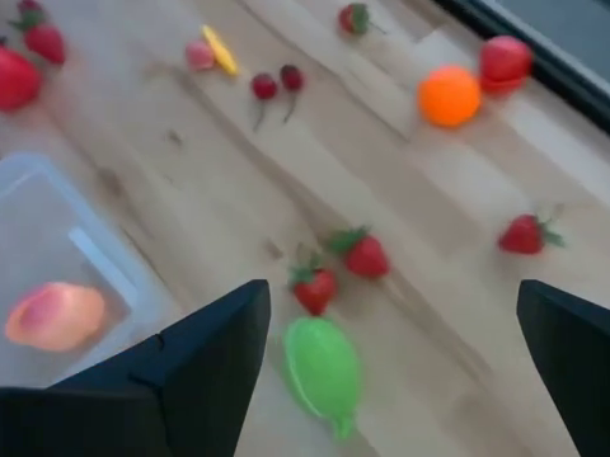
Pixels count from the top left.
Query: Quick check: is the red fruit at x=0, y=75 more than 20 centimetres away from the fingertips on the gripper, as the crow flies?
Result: Yep
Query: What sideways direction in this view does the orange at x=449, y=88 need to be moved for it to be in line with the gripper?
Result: Left
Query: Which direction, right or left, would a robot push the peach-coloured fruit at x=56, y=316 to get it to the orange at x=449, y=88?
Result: Right
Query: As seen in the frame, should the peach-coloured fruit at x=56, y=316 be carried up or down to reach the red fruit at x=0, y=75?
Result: Up
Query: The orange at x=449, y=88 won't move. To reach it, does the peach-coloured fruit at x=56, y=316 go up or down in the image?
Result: Up
